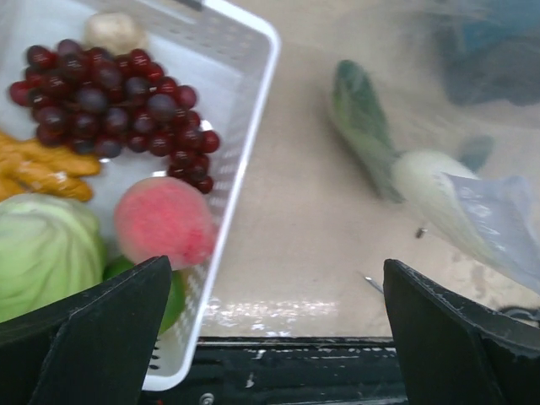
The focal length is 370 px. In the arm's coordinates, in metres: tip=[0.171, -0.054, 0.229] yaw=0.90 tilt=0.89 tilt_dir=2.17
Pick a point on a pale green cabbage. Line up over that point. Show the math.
Pale green cabbage: pixel (24, 255)
Where the gripper would land: (220, 234)
Offset right in the image ≈ -0.120 m
Offset up in the image ≈ -0.007 m
Image right, in the arm's axes = (cos(yaw), sin(yaw)) = (cos(0.90), sin(0.90)) = (0.622, 0.783)
Image up, in the arm's axes = (-sin(yaw), cos(yaw)) = (-0.783, 0.622)
Move = offset right × image right + offset up × image up = -0.120 × (0.622, 0.783) + (-0.007) × (-0.783, 0.622) = (-0.069, -0.098) m
Target = tip + move = (0.171, -0.054) + (-0.069, -0.098) = (0.102, -0.152) m
Length of the move = √((-0.069)² + (-0.098)²) = 0.120 m
Lined up before moving (within 0.02 m)? 0.120 ≥ 0.02, so no
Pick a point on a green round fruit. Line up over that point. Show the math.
Green round fruit: pixel (178, 299)
Where the gripper would land: (220, 234)
Offset right in the image ≈ -0.029 m
Offset up in the image ≈ -0.056 m
Image right, in the arm's axes = (cos(yaw), sin(yaw)) = (cos(0.90), sin(0.90)) = (0.622, 0.783)
Image up, in the arm's axes = (-sin(yaw), cos(yaw)) = (-0.783, 0.622)
Move = offset right × image right + offset up × image up = -0.029 × (0.622, 0.783) + (-0.056) × (-0.783, 0.622) = (0.026, -0.058) m
Target = tip + move = (0.171, -0.054) + (0.026, -0.058) = (0.197, -0.112) m
Length of the move = √(0.026² + (-0.058)²) = 0.064 m
Lined up before moving (within 0.02 m)? 0.064 ≥ 0.02, so no
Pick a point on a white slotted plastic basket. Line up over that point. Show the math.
White slotted plastic basket: pixel (213, 42)
Where the gripper would land: (220, 234)
Offset right in the image ≈ 0.000 m
Offset up in the image ≈ 0.166 m
Image right, in the arm's axes = (cos(yaw), sin(yaw)) = (cos(0.90), sin(0.90)) = (0.622, 0.783)
Image up, in the arm's axes = (-sin(yaw), cos(yaw)) = (-0.783, 0.622)
Move = offset right × image right + offset up × image up = 0.000 × (0.622, 0.783) + 0.166 × (-0.783, 0.622) = (-0.130, 0.103) m
Target = tip + move = (0.171, -0.054) + (-0.130, 0.103) = (0.041, 0.049) m
Length of the move = √((-0.130)² + 0.103²) = 0.166 m
Lined up before moving (within 0.02 m)? 0.166 ≥ 0.02, so no
